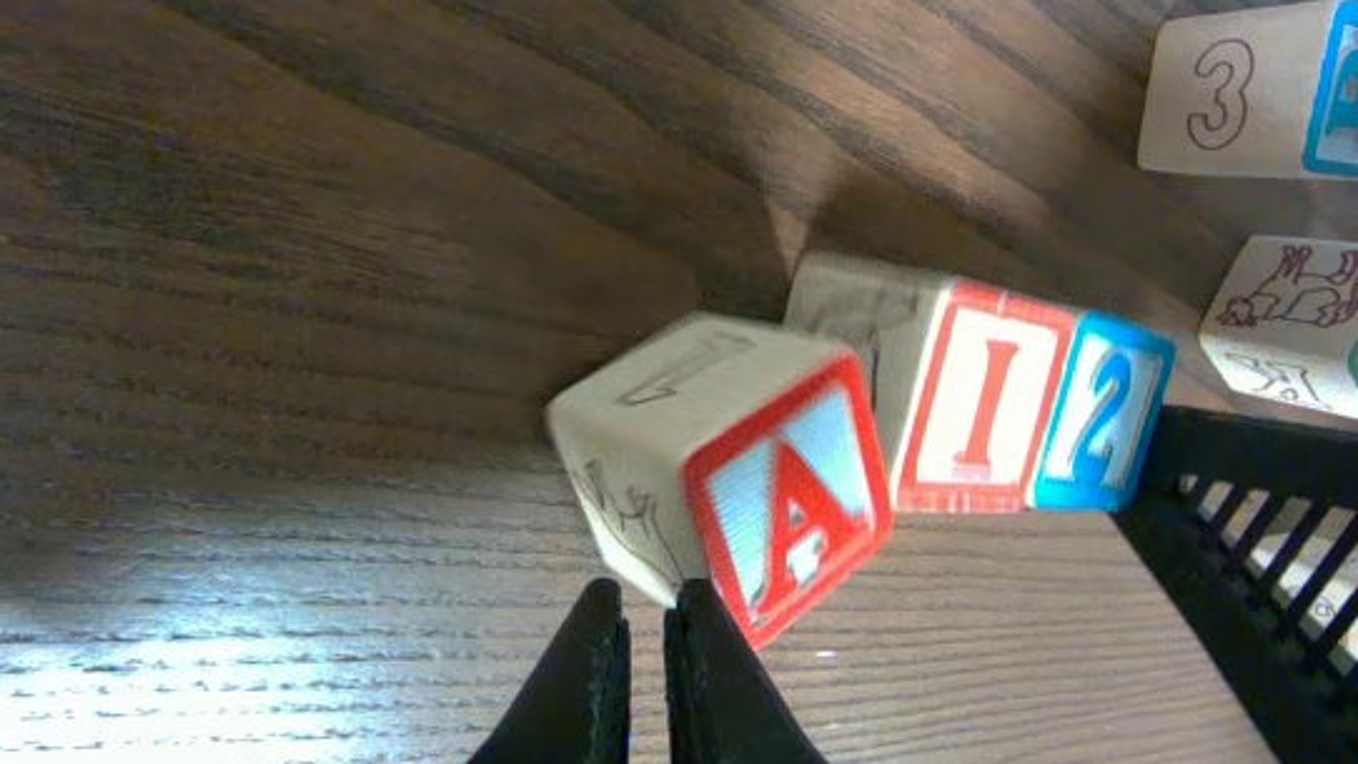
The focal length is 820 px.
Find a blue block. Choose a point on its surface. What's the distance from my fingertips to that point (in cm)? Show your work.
Where the fingertips would meet: at (633, 628), depth ~ 9.5 cm
Blue block: at (1123, 356), depth ~ 12.8 cm
Forward = object depth - fingertip depth = 12.8 - 9.5 = 3.3 cm
Right of the fingertips ~ 7.7 cm
Down from the fingertips ~ -3.1 cm
Straight-line distance = sqrt(forward**2 + right**2 + down**2) = sqrt(3.3**2 + 7.7**2 + (-3.1)**2) = 8.9 cm
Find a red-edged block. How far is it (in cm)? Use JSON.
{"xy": [782, 479], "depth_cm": 9.6}
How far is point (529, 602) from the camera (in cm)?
11.9
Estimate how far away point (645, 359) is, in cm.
11.3
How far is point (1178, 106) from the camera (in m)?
0.159
